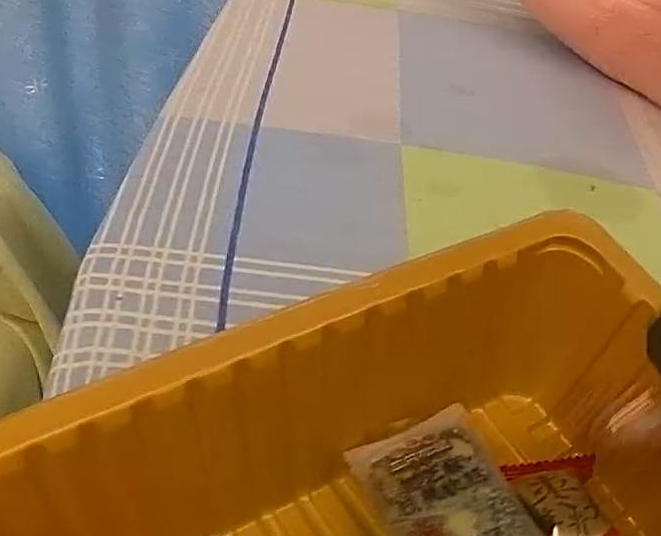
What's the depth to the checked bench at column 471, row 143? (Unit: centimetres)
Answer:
39.8
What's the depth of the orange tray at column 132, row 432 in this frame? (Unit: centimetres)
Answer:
19.0
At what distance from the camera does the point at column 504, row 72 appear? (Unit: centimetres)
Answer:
46.1
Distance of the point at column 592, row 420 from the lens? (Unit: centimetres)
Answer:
25.9
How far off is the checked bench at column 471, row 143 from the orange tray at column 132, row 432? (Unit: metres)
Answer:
0.269
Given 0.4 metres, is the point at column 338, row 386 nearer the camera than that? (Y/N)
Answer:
Y.
